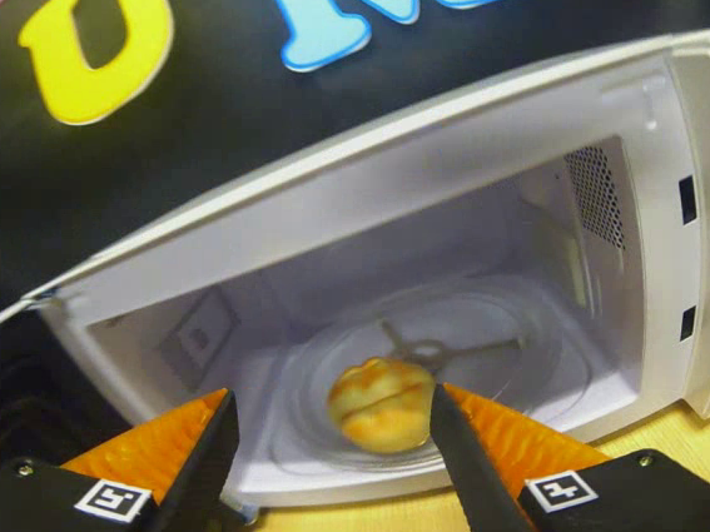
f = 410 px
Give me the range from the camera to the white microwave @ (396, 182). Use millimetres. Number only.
118
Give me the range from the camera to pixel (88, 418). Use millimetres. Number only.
162
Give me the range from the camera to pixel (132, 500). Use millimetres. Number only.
65
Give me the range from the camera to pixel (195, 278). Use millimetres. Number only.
139
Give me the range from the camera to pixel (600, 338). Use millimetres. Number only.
225
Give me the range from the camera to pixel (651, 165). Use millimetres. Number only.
118
